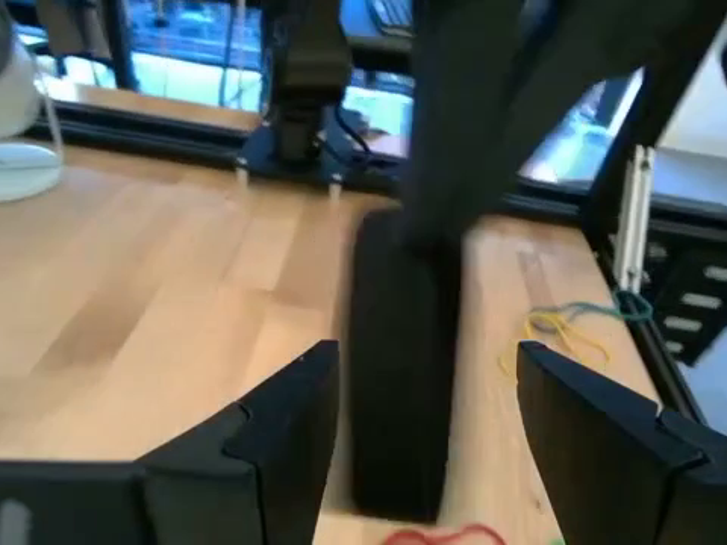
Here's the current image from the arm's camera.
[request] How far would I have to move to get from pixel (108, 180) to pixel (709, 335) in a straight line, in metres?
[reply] 0.764
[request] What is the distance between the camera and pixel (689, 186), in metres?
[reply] 2.625
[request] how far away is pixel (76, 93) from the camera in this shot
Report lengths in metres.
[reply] 0.655
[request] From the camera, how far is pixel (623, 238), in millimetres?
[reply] 517
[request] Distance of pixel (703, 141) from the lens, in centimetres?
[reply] 289.8
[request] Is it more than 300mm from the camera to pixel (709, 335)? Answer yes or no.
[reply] Yes.
